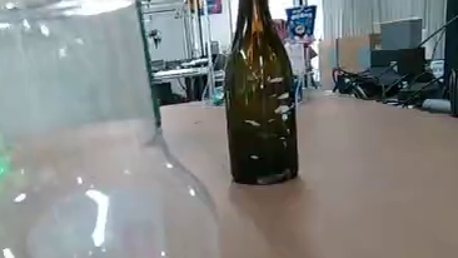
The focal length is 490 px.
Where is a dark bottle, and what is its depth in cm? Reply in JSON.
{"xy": [259, 95], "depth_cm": 56.5}
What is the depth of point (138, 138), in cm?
10.4
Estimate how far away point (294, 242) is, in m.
0.410
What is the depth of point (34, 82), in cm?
9.6
